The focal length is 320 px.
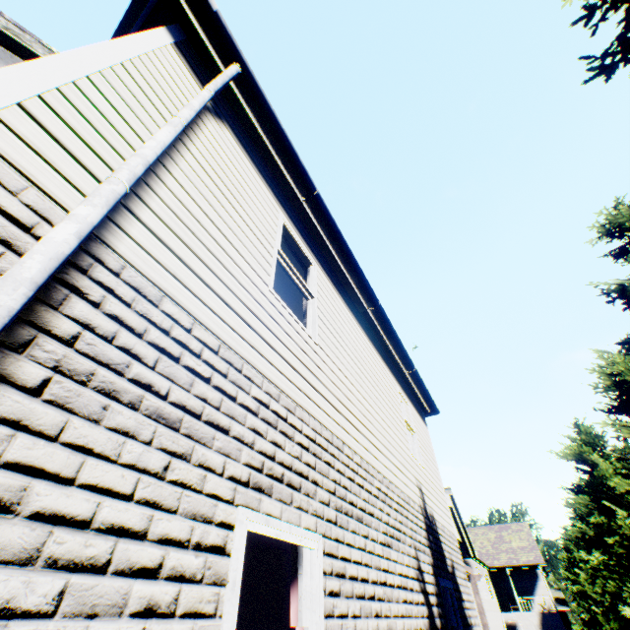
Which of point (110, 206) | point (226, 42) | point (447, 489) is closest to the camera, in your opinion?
point (110, 206)

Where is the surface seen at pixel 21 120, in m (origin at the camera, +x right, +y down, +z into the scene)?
(-1.38, -0.91, 1.48)

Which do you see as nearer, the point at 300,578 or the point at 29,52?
the point at 29,52

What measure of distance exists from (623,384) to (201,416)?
13620mm

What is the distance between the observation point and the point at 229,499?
1809 mm

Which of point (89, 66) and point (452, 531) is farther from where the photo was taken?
point (452, 531)

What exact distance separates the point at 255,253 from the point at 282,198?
177 centimetres

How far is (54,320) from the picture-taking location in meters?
1.31

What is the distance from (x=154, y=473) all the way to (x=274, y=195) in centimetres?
374

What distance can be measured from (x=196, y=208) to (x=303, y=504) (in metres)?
2.48

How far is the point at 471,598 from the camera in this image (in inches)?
264

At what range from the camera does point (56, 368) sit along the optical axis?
125 centimetres

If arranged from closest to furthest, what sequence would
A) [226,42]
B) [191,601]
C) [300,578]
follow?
1. [191,601]
2. [300,578]
3. [226,42]

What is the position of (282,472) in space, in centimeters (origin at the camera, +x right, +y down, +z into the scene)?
(-24, 117, 234)

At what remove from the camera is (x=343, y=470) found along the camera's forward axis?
3281 millimetres

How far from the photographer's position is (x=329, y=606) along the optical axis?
229cm

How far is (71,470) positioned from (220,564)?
0.92 m

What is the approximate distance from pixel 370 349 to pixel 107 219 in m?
5.29

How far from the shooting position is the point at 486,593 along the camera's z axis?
27656mm

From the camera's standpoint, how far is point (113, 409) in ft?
4.59

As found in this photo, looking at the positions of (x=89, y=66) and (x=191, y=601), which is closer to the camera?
(x=191, y=601)

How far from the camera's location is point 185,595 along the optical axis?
4.59 ft

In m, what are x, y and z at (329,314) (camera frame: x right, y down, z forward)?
(0.21, -0.01, 4.70)
